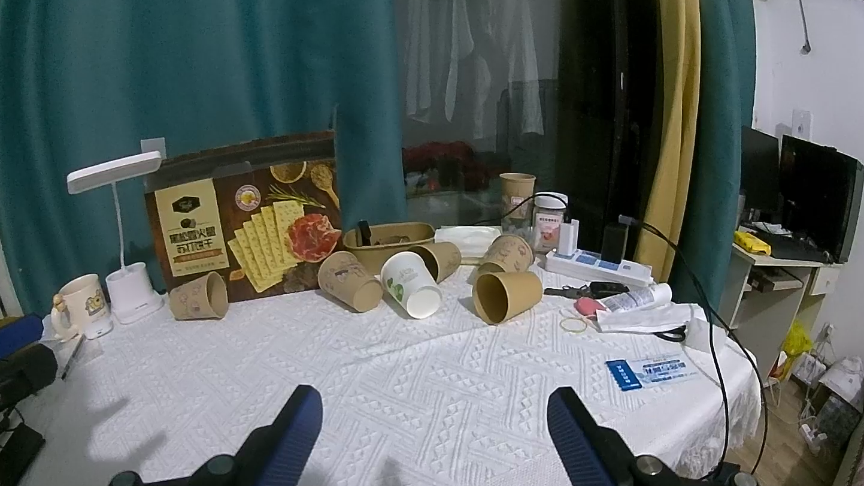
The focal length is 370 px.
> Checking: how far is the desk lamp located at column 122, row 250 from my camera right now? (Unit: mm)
507 millimetres
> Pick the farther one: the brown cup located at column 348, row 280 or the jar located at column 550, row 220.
the jar
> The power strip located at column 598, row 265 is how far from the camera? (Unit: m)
0.599 metres
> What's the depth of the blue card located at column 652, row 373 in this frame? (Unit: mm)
382 millimetres
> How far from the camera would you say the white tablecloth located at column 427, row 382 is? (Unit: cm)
40.0 centimetres
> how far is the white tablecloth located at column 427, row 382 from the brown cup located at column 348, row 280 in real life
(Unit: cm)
20.8 centimetres
